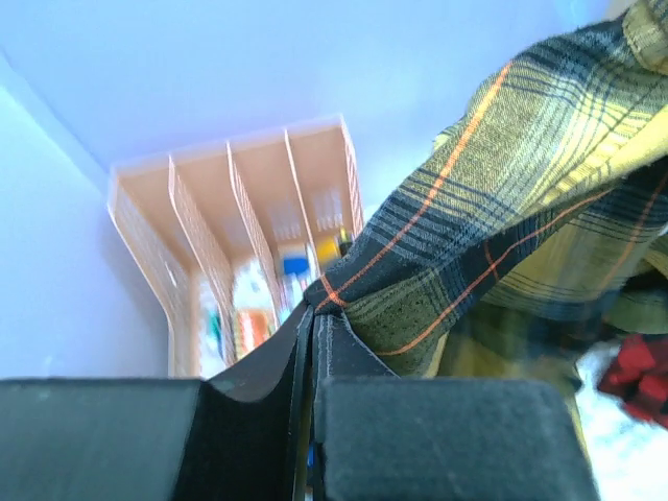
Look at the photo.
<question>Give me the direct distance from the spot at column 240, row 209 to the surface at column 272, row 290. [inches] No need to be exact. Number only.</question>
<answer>6</answer>
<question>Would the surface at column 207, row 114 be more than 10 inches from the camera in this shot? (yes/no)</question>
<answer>Yes.</answer>
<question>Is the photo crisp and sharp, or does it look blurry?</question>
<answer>It looks blurry, especially in the background.</answer>
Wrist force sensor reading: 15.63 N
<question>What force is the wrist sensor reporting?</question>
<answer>15.63 N</answer>
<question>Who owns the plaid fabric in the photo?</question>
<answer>The photo can't show who owns the fabric, so I can't tell.</answer>
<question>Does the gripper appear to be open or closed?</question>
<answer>The gripper appears to be closed.</answer>
